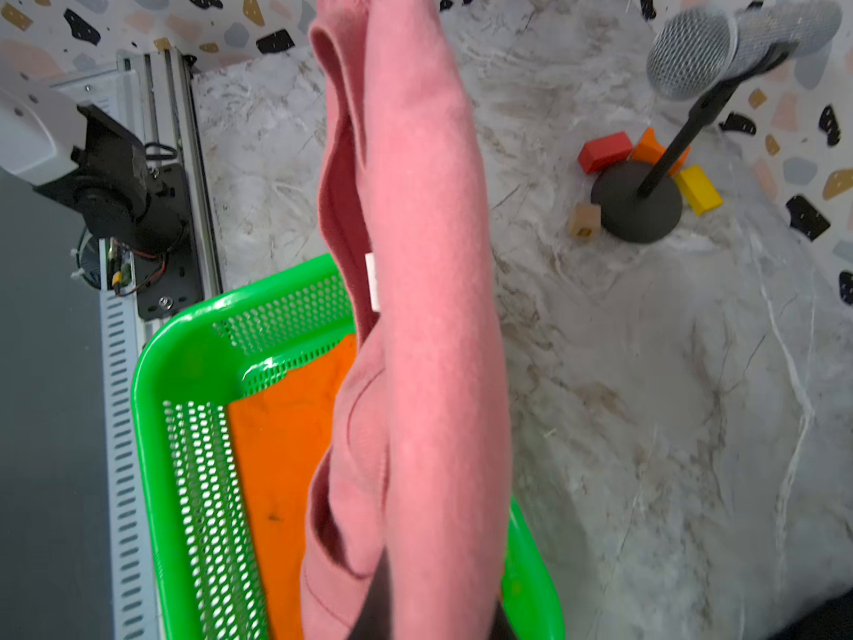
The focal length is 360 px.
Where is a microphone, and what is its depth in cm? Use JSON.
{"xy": [709, 45], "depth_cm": 22.8}
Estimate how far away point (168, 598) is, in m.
0.26
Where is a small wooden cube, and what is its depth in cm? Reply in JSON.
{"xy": [585, 218], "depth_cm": 43.6}
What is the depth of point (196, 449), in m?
0.32
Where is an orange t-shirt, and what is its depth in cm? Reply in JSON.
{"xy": [282, 421], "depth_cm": 36.9}
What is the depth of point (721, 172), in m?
0.49
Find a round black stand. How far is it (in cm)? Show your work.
Position in the image: (638, 218)
Endpoints: (598, 177), (674, 227)
Apparent span = sqrt((674 - 598)^2 + (227 - 177)^2) = 91 px
Actual span: about 11.1 cm
Depth = focal length * actual span / apparent span = 360 * 11.1 / 91 = 43.9 cm
